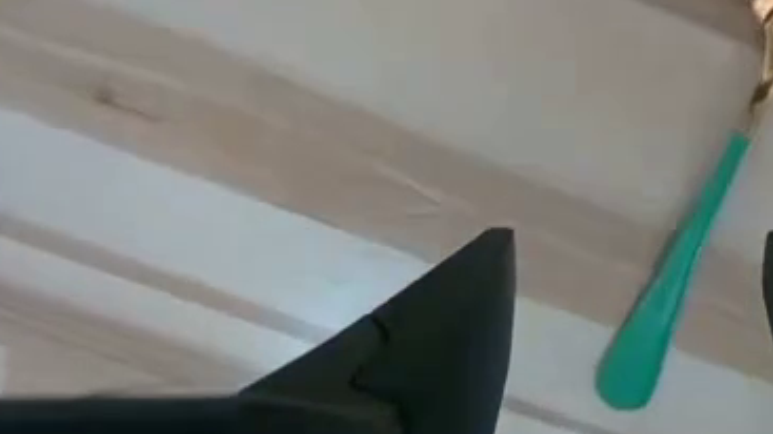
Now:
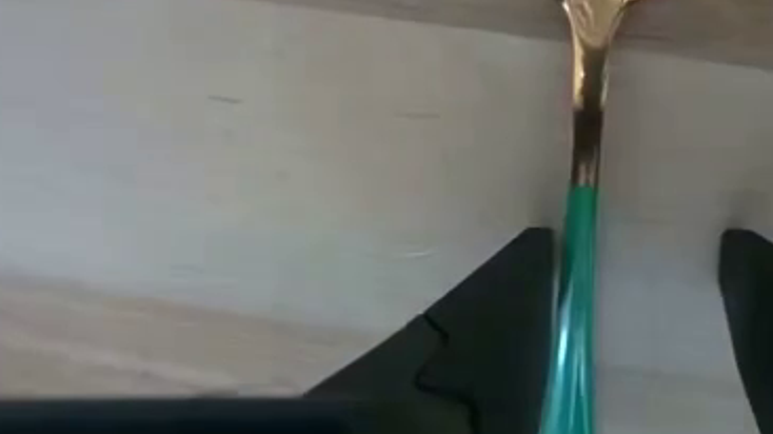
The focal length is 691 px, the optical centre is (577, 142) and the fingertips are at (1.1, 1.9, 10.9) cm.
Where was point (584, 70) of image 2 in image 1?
[769, 72]
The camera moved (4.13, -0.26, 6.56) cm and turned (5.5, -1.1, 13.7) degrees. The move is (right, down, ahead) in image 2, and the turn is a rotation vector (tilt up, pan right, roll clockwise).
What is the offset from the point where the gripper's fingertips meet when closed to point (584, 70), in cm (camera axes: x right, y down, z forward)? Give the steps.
Match in image 1: (769, 72)
Lens distortion: small
Without the rotation = (769, 72) rotated by (-5.5, 1.1, -13.7) degrees = (767, 93)
Disparity in x = 767 − 584 = 183 px
Pixels from centre = 767 − 577 = 190 px
Depth = (focal length × move right − pixels from centre × move ahead) / disparity = (691 × 4.13 − 190 × 6.56) / 183 = (2853.83 − 1246.4) / 183 = 1607.43 / 183 = 8.8 cm
Right of the camera = (x − centre x) × depth / focal length = (584 − 577) × 8.8 / 691 = 0.1 cm
Down from the camera = (y − centre y) × depth / focal length = (70 − 142) × 8.8 / 691 = -0.9 cm
Offset = (right, down, depth) − fingertips = (0.1, -0.9, 8.8) − (1.1, 1.9, 10.9) = (-1.0, -2.8, -2.1) cm
If I closed now, would that point be between the fingertips? no
